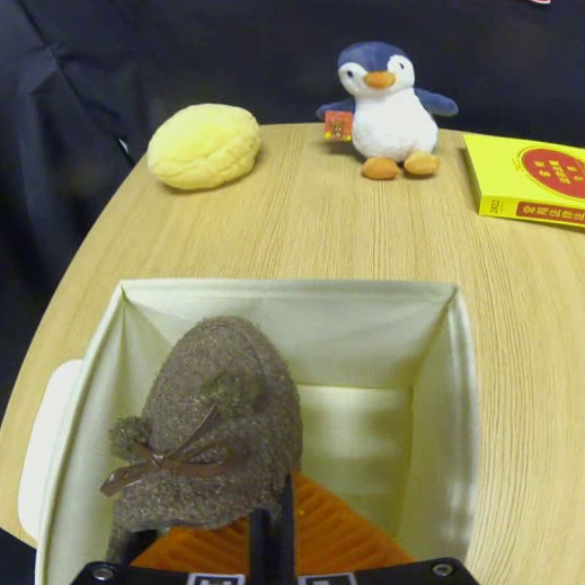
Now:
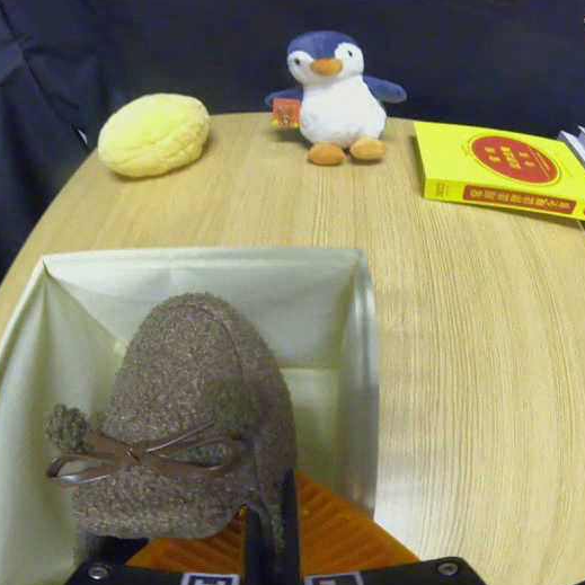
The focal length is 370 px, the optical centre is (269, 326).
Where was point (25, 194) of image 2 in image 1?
[68, 204]
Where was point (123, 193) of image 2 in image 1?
[175, 206]
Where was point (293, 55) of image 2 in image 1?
[345, 67]
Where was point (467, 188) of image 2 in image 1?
[520, 205]
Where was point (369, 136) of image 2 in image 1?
[422, 151]
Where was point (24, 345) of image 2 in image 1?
[105, 368]
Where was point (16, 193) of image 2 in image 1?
[59, 203]
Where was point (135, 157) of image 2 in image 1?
[188, 170]
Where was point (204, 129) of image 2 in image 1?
[256, 141]
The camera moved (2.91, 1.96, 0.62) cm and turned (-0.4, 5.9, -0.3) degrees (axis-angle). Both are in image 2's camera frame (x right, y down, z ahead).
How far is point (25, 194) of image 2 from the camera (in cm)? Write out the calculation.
Match in image 1: (68, 204)
Lens distortion: too large to triangulate
Depth by eye ≈ 71.1 cm
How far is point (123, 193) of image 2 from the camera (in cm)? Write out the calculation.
Match in image 1: (175, 206)
Lens distortion: too large to triangulate
Depth by eye ≈ 48.8 cm
